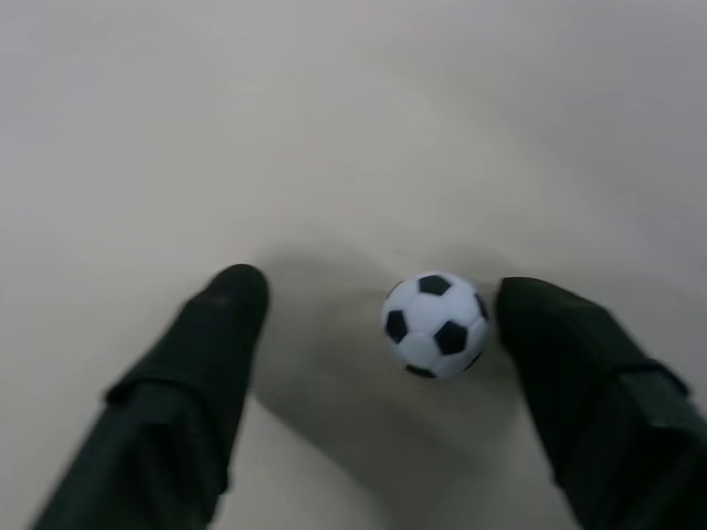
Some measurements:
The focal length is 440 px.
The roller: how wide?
I can't find the roller in this picture.
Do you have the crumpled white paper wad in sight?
No
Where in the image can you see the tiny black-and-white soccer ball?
(435, 325)
